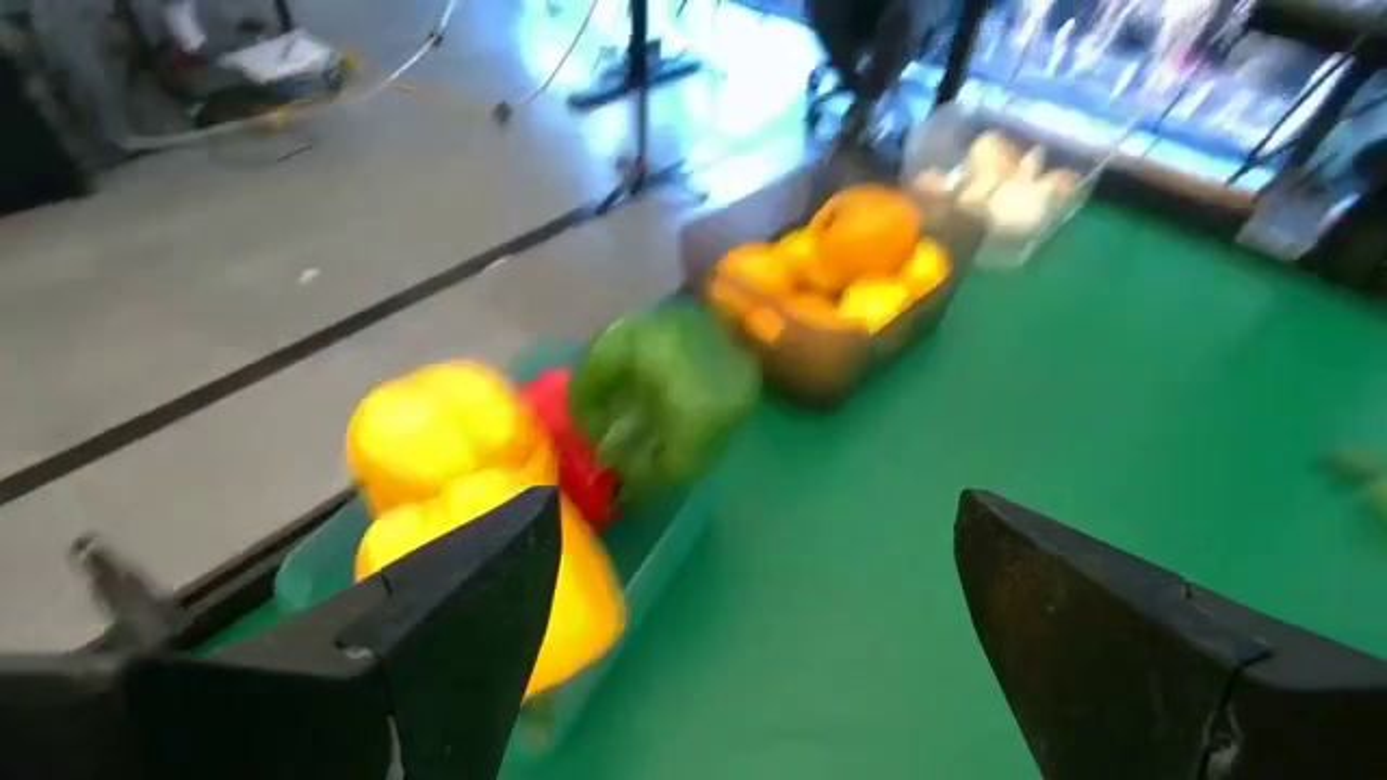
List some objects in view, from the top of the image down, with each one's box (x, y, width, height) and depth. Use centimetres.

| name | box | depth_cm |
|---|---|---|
| clear plastic container | [902, 104, 225, 165] | 61.4 |
| white garlic bulb | [967, 130, 54, 52] | 65.1 |
| white garlic bulb | [1014, 145, 31, 35] | 62.4 |
| brown basket | [680, 158, 302, 247] | 41.5 |
| white garlic bulb | [986, 178, 63, 56] | 59.6 |
| orange fruit | [808, 184, 115, 102] | 46.0 |
| orange fruit | [774, 230, 43, 54] | 49.2 |
| orange fruit | [902, 238, 49, 59] | 48.5 |
| orange fruit | [717, 245, 76, 52] | 46.6 |
| orange fruit | [785, 292, 67, 37] | 41.4 |
| green bell pepper | [570, 301, 191, 191] | 28.0 |
| green tray | [202, 342, 507, 423] | 36.4 |
| yellow bell pepper | [347, 362, 210, 154] | 26.9 |
| red bell pepper | [522, 368, 98, 163] | 31.8 |
| yellow bell pepper | [355, 468, 271, 232] | 22.0 |

